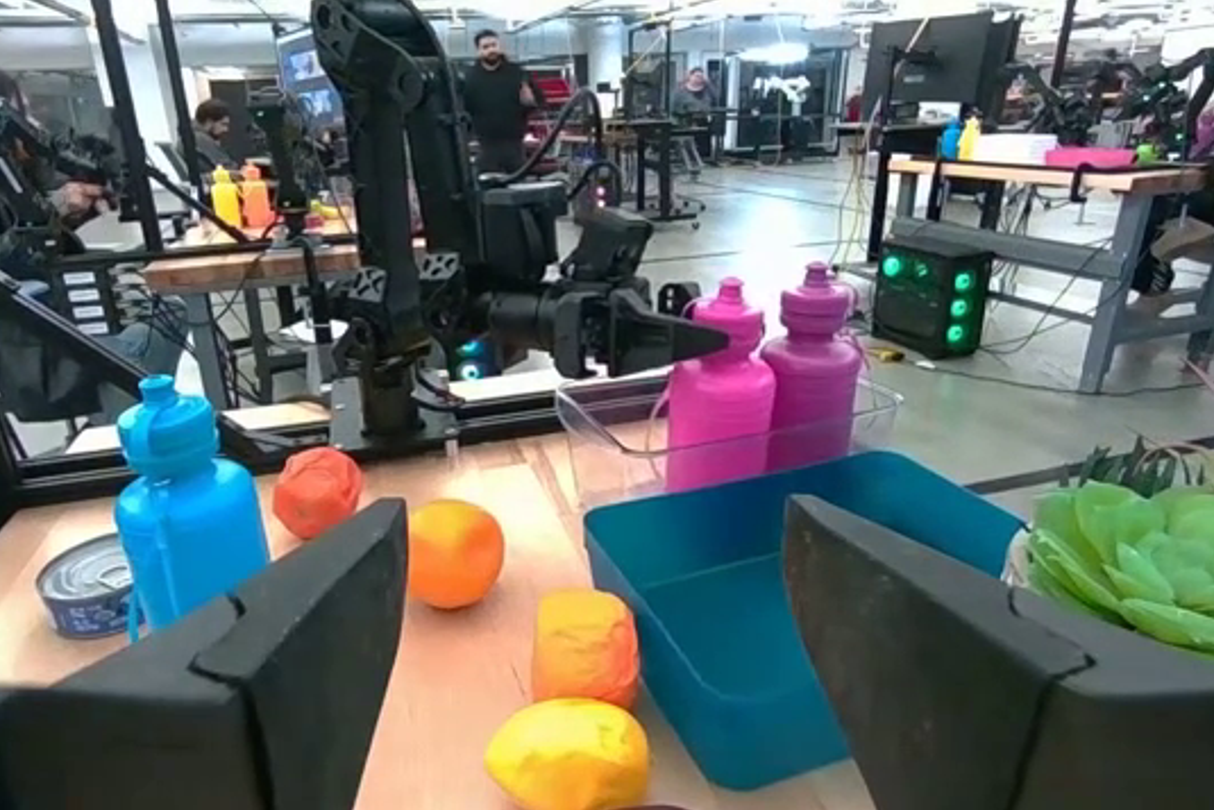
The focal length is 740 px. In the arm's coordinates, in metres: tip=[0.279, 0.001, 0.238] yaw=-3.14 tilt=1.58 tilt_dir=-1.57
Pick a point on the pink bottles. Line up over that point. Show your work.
Pink bottles: pixel (720, 395)
Where the gripper would land: below the picture
Offset right in the picture ≈ 0.110 m
Offset up in the picture ≈ 0.388 m
Picture right, in the arm's axes = (cos(yaw), sin(yaw)) = (cos(-3.14), sin(-3.14)) = (-1.000, -0.002)
Picture up, in the arm's axes = (-sin(yaw), cos(yaw)) = (0.002, -1.000)
Move = offset right · picture right + offset up · picture up = 0.110 · (-1.000, -0.002) + 0.388 · (0.002, -1.000) = (-0.109, -0.388) m
New position = tip + move = (0.279, 0.001) + (-0.109, -0.388) = (0.170, -0.387) m
Length of the move = √((-0.109)² + (-0.388)²) = 0.403 m
Lined up already (within 0.02 m)? 0.403 ≥ 0.02, so no
